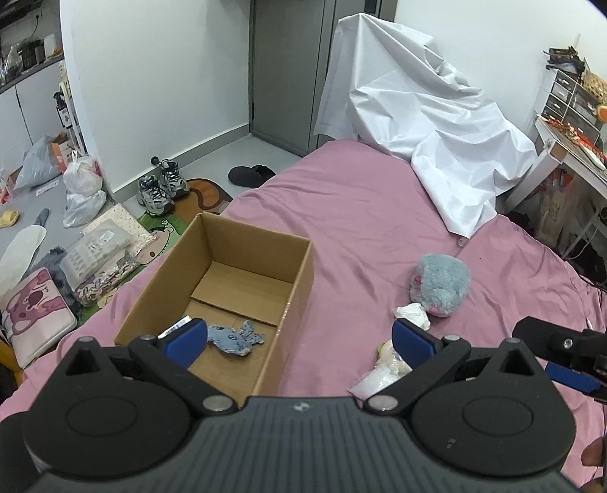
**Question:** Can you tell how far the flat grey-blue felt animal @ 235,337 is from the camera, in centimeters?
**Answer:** 30.5 cm

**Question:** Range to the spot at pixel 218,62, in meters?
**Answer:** 1.156 m

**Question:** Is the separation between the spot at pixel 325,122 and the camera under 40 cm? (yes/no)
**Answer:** No

